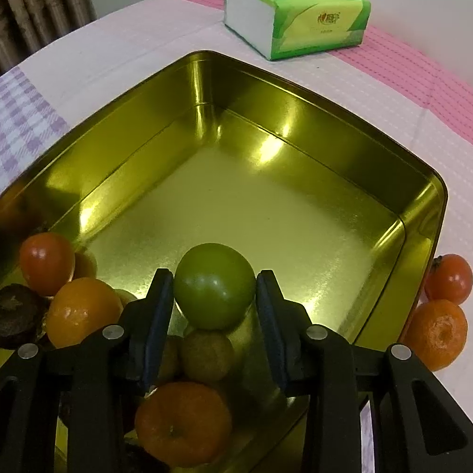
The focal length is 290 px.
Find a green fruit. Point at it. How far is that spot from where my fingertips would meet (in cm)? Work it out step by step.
Where the fingertips would meet: pixel (215, 282), depth ~ 12.9 cm
Green fruit: pixel (214, 286), depth ~ 10.7 cm
Forward = object depth - fingertip depth = 10.7 - 12.9 = -2.2 cm
Right of the fingertips ~ -0.1 cm
Down from the fingertips ~ -0.5 cm
Straight-line distance = sqrt(forward**2 + right**2 + down**2) = sqrt((-2.2)**2 + (-0.1)**2 + (-0.5)**2) = 2.3 cm
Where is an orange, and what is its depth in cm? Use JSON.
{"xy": [437, 333], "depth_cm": 9.6}
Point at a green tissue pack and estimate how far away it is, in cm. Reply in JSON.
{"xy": [299, 16], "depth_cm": 20.9}
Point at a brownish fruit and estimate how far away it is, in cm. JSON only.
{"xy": [207, 356], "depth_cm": 10.6}
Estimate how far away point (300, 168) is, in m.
0.17
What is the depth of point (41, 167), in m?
0.13
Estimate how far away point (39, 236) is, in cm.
12.9
